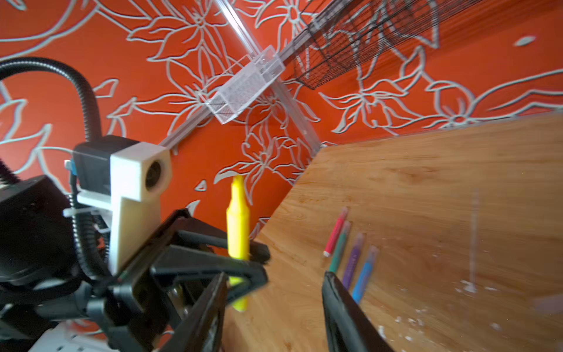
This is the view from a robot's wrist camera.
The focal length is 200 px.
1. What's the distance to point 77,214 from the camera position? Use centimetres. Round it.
approx. 13 centimetres
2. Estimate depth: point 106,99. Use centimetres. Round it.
approx. 55 centimetres
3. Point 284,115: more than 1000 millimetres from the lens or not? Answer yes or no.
no
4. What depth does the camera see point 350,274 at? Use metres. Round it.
approx. 0.39 metres
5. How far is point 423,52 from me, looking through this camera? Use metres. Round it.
approx. 0.46 metres
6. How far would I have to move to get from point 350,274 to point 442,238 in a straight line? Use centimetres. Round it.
approx. 17 centimetres
